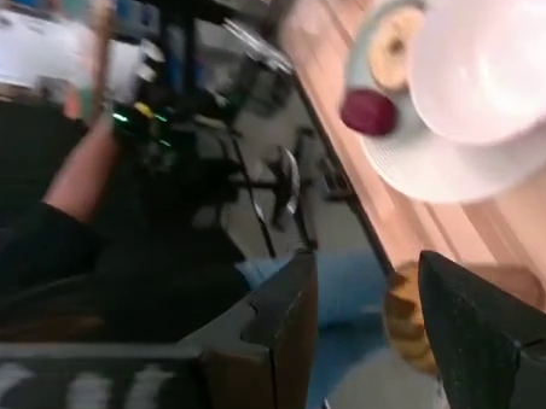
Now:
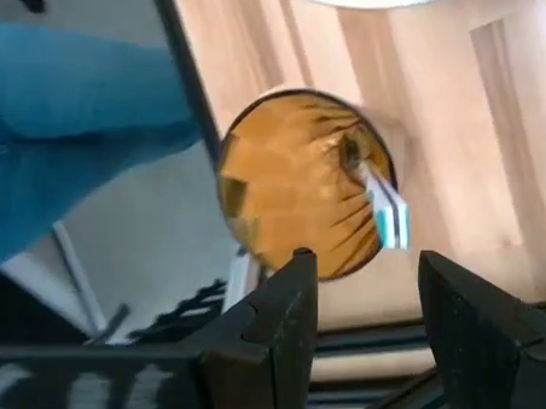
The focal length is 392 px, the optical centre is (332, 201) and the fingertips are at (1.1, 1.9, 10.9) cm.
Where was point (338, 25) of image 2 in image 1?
[466, 217]
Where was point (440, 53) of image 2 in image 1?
[538, 217]
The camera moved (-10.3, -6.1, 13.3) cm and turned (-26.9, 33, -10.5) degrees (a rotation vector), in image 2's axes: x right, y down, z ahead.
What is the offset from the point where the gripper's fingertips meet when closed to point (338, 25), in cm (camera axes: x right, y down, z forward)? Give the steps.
Same point in image 1: (466, 217)
Lens distortion: small
With the camera's turn undone = (466, 217) rotated by (26.9, -33, 10.5) degrees = (245, 24)
Disparity in x = 245 − 338 = -93 px
Pixels from centre = 245 − 332 = -87 px
Depth = (focal length × move right − pixels from centre × move ahead) ÷ disparity = (392 × (-10.3) − (-87) × 13.3) ÷ (-93) = (-4037.6 − (-1157.1)) ÷ (-93) = -2880.5 ÷ (-93) = 31.0 cm
Right of the camera = (x − centre x) × depth ÷ focal length = (338 − 332) × 31.0 ÷ 392 = 0.5 cm
Down from the camera = (y − centre y) × depth ÷ focal length = (25 − 201) × 31.0 ÷ 392 = -13.9 cm
Offset = (right, down, depth) − fingertips = (0.5, -13.9, 31.0) − (1.1, 1.9, 10.9) = (-0.6, -15.8, 20.1) cm
Between the fingers? no
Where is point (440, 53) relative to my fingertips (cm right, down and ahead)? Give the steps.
Same point in image 1: (538, 217)
Lens distortion: small
With the camera's turn undone = (538, 217) rotated by (26.9, -33, 10.5) degrees = (310, 44)
Disparity in x = 310 − 440 = -130 px
Pixels from centre = 310 − 332 = -22 px
Depth = (focal length × move right − pixels from centre × move ahead) ÷ disparity = (392 × (-10.3) − (-22) × 13.3) ÷ (-130) = (-4037.6 − (-292.6)) ÷ (-130) = -3745 ÷ (-130) = 28.8 cm
Right of the camera = (x − centre x) × depth ÷ focal length = (440 − 332) × 28.8 ÷ 392 = 7.9 cm
Down from the camera = (y − centre y) × depth ÷ focal length = (53 − 201) × 28.8 ÷ 392 = -10.9 cm
Offset = (right, down, depth) − fingertips = (7.9, -10.9, 28.8) − (1.1, 1.9, 10.9) = (6.8, -12.8, 17.9) cm
Between the fingers? no
